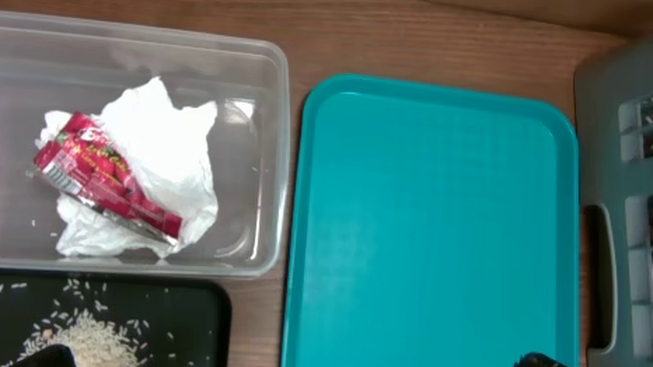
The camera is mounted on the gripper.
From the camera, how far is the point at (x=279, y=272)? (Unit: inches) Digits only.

17.2

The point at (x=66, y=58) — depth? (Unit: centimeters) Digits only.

38.7

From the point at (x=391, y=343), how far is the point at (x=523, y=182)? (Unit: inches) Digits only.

8.9

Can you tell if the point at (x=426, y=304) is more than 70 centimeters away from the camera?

Nope.

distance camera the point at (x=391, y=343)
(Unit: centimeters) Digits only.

44.5

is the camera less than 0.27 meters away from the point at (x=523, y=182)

Nope.

